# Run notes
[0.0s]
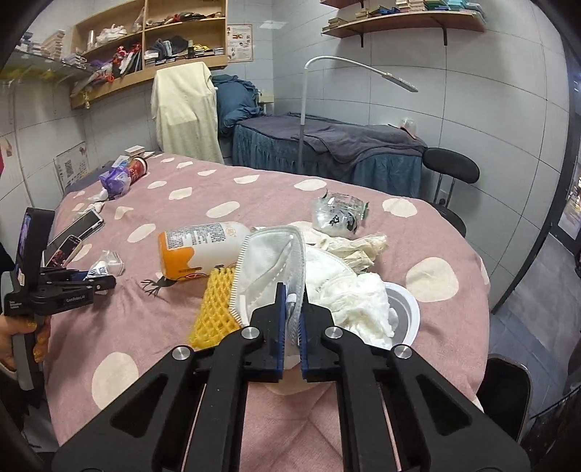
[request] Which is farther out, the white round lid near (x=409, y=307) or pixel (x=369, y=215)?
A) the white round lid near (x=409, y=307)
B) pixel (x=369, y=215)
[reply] B
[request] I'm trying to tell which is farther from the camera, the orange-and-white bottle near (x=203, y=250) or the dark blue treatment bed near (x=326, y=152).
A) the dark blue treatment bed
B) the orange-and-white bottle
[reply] A
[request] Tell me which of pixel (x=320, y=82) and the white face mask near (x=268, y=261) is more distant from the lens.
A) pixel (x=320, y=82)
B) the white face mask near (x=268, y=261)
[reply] A
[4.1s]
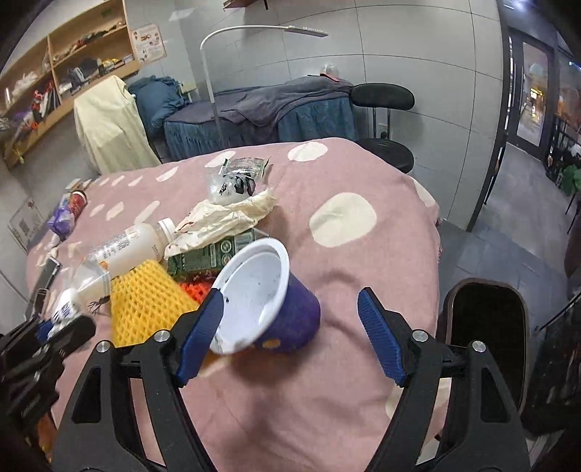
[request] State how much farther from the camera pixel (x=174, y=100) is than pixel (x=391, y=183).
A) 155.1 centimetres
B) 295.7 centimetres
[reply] A
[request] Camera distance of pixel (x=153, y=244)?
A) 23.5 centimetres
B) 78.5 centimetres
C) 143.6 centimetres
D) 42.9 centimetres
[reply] A
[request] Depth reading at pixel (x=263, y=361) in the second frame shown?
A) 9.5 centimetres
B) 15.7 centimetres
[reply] B
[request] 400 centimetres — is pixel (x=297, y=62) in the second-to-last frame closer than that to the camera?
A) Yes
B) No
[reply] A
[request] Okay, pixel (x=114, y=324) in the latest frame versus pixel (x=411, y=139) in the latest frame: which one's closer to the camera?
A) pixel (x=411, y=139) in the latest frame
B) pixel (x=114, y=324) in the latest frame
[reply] B
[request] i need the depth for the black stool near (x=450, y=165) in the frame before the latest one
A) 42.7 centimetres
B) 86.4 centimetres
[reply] B
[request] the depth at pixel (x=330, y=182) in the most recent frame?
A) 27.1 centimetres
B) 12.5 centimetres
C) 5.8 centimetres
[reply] A
